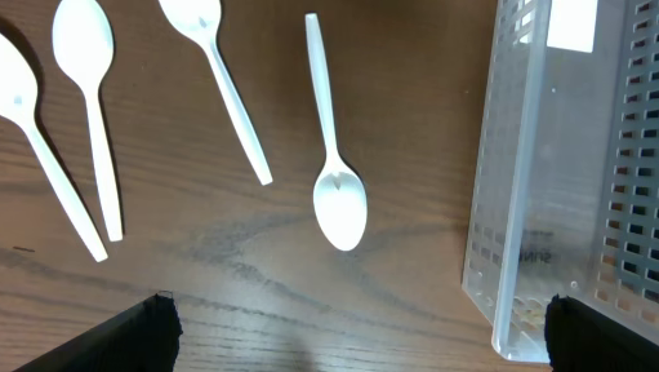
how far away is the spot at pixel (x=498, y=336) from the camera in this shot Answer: Approx. 22.2 centimetres.
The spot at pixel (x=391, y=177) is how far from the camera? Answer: Approx. 30.5 centimetres.
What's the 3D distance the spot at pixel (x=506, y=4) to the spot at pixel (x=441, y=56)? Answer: Approx. 5.8 centimetres.
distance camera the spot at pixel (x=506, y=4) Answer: Approx. 28.7 centimetres.
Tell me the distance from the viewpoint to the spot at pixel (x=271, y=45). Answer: Approx. 29.3 centimetres.
